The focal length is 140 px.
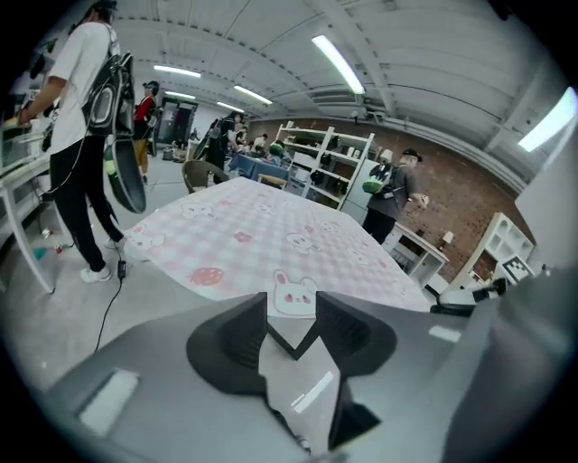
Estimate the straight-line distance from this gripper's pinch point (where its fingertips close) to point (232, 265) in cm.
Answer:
12.8

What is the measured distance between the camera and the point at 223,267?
0.185 metres

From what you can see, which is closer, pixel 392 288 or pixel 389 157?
pixel 392 288

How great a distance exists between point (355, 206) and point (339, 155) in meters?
1.076

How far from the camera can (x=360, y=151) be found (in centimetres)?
252.4

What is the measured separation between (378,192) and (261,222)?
1461 millimetres

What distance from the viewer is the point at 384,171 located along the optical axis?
49.48 inches

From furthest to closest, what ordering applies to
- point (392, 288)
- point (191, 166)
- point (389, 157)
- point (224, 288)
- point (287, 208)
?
point (389, 157) > point (191, 166) > point (287, 208) > point (392, 288) > point (224, 288)

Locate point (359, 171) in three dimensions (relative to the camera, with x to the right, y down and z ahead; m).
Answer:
(1.270, -1.038, 2.206)

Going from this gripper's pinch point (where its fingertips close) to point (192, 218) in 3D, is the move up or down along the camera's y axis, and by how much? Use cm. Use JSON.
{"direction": "up", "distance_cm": 7.5}

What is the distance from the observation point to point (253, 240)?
0.878 ft

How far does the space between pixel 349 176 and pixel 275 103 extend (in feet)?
12.168

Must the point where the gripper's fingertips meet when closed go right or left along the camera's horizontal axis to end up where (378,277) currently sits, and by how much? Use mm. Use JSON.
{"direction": "right", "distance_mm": 222}

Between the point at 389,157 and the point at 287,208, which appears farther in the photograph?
the point at 389,157

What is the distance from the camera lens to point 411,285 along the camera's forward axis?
316 mm

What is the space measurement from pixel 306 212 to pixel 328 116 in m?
3.996

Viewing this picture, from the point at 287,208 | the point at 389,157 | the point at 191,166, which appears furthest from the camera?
the point at 389,157

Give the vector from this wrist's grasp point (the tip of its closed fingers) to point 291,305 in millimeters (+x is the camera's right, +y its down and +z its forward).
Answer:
(-6, 51, 61)

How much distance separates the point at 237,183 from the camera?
0.591 meters

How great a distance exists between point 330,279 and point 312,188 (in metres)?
2.923

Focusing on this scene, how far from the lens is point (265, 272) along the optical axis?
208 millimetres

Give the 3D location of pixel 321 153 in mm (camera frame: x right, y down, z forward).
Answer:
(694, -1628, 2683)

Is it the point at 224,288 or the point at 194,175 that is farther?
the point at 194,175

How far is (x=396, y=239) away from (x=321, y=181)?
6.691ft

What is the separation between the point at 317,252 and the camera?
1.032 ft

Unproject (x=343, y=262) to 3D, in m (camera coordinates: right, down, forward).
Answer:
(0.131, 0.083, 0.314)

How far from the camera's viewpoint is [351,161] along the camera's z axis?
2.345m
